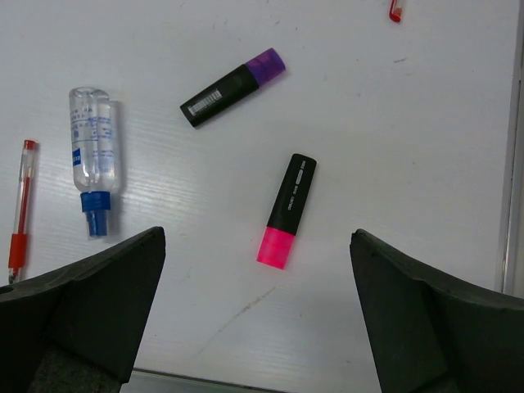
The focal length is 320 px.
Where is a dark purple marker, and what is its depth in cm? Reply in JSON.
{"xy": [254, 74], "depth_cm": 29.6}
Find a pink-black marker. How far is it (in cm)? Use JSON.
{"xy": [288, 208], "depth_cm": 28.6}
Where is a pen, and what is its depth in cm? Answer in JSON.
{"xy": [19, 239], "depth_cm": 27.6}
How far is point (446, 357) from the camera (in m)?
0.068
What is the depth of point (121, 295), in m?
0.107
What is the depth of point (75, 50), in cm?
30.3
